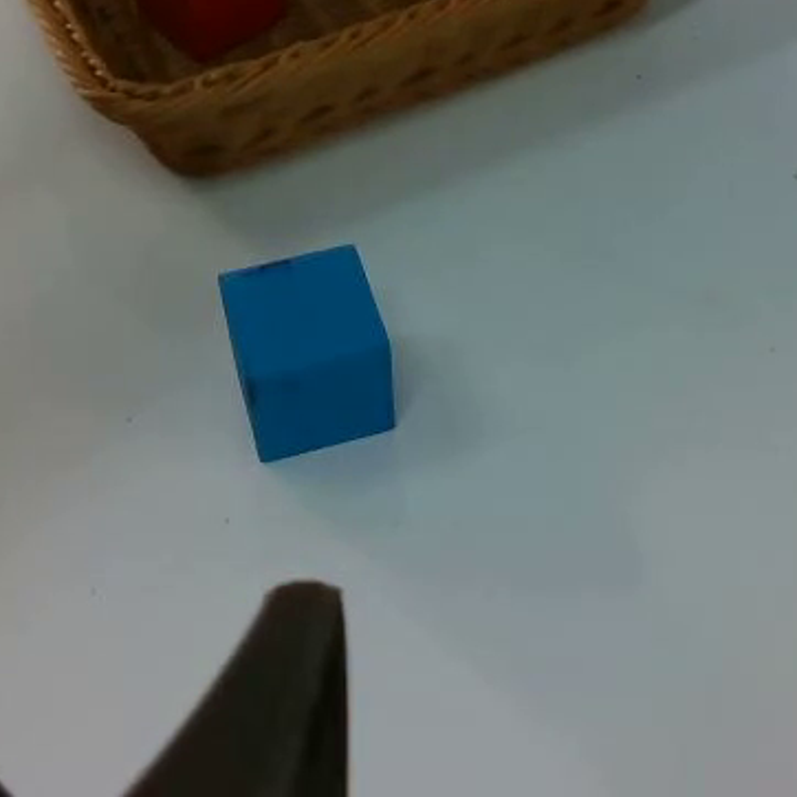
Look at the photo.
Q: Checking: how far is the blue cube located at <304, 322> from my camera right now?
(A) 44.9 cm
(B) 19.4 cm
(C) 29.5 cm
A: (A)
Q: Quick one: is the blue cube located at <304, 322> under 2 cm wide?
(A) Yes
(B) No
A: (B)
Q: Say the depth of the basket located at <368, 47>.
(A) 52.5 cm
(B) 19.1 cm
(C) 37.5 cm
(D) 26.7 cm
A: (A)
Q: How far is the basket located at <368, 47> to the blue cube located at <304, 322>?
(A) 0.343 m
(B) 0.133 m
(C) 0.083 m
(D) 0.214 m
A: (B)
